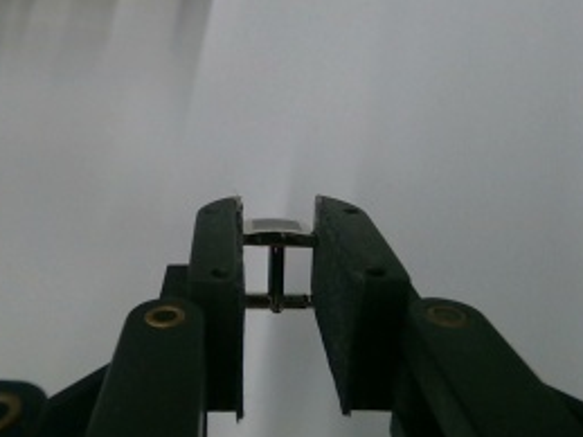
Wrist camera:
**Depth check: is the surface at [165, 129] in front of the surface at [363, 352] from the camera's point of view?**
No

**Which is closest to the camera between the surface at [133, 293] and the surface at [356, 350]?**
surface at [356, 350]

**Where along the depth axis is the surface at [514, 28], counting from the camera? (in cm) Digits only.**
16.5

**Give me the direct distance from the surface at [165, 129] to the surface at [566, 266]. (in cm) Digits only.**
13.1

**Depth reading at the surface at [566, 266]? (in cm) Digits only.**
15.4

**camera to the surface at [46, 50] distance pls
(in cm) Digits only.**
16.8

